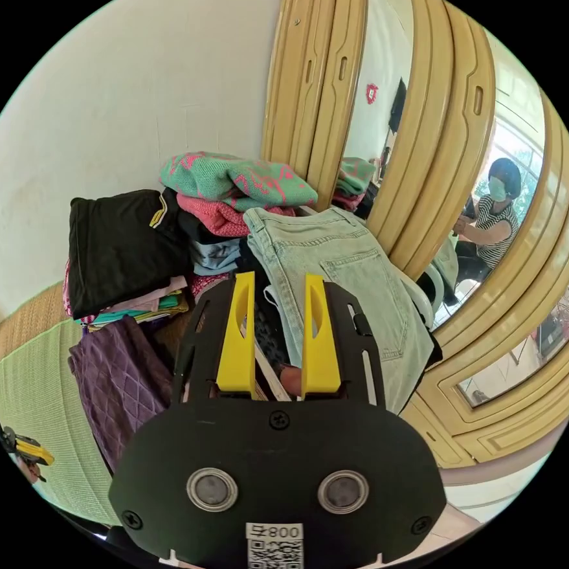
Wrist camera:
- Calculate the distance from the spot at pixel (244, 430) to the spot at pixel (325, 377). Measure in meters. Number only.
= 0.035
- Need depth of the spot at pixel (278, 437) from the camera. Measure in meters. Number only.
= 0.041
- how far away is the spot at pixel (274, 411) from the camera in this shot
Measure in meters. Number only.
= 0.048
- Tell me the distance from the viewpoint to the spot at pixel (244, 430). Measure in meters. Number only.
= 0.042
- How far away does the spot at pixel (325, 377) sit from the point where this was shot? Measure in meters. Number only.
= 0.063
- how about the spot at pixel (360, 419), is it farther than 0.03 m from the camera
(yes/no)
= Yes
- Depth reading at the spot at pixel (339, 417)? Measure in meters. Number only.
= 0.046
